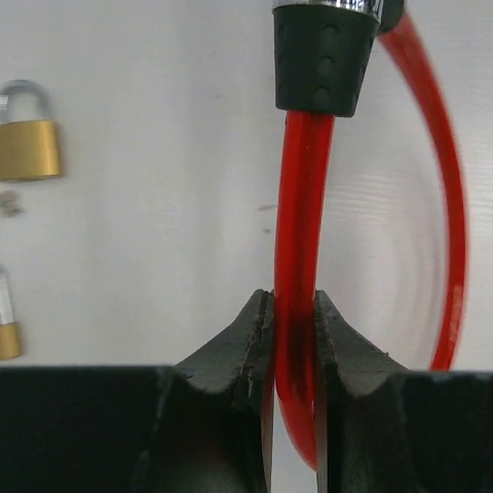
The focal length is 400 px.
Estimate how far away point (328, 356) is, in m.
0.085
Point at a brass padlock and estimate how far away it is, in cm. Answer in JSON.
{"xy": [24, 146], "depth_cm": 28.1}
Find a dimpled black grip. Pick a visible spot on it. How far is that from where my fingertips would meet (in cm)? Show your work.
Where the fingertips would meet: at (295, 299), depth ≈ 14.9 cm
Dimpled black grip: at (323, 43), depth ≈ 9.1 cm
Forward = object depth − fingertip depth = 9.1 − 14.9 = -5.8 cm
Right of the fingertips ≈ 0.6 cm
Down from the fingertips ≈ -6.5 cm
Straight-line distance = √(forward² + right² + down²) = √((-5.8)² + 0.6² + (-6.5)²) = 8.7 cm
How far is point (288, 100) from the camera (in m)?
0.099
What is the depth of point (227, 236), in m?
0.288
